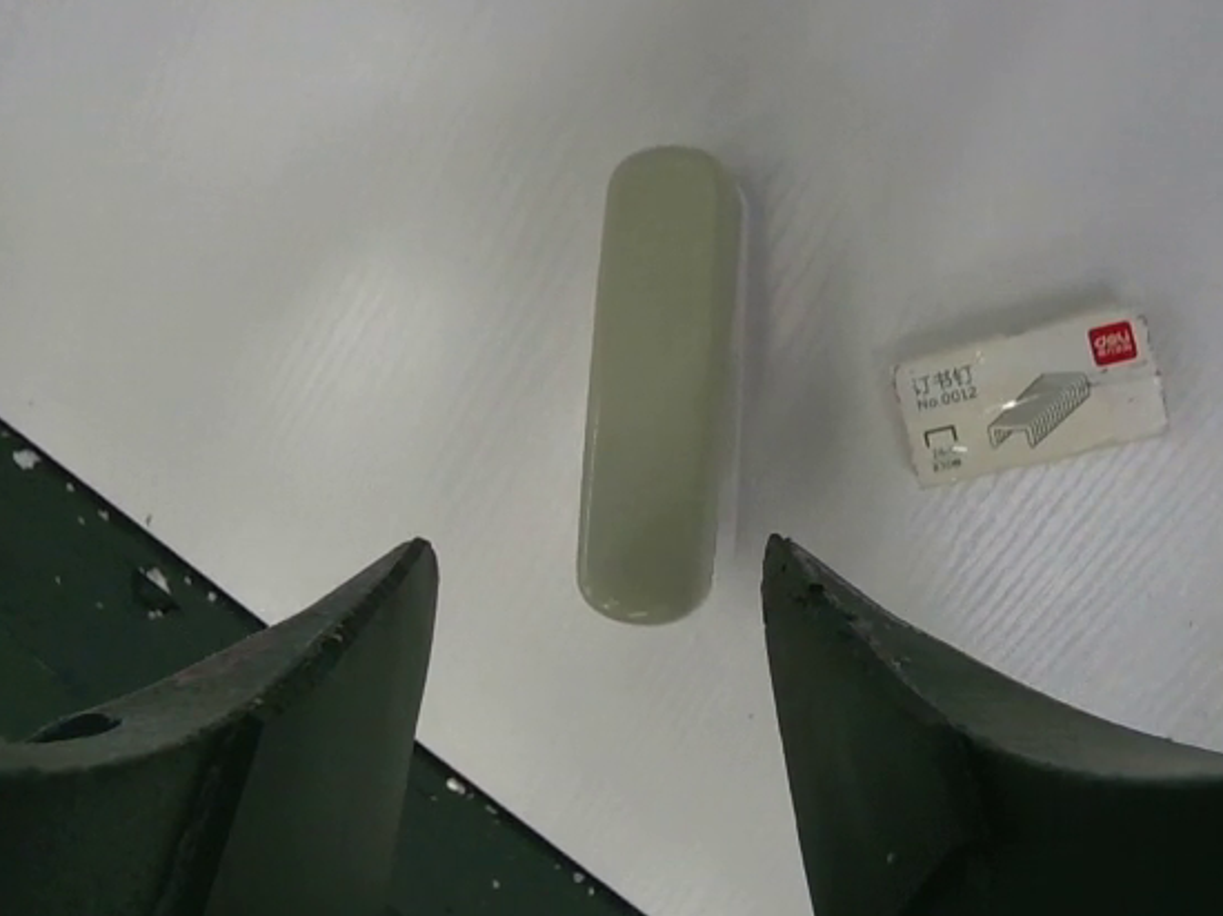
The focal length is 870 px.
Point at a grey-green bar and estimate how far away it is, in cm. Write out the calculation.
Location: (661, 412)
Opposite edges: (650, 625), (681, 148)
Size in pixels = √((681 - 650)² + (625 - 148)²) = 478 px
Real size ≈ 10.3 cm
Depth = focal length · real size / size in pixels = 870 · 10.3 / 478 = 18.7 cm
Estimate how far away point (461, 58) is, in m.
0.234
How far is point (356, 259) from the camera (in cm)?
25.1
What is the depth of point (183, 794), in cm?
6.2
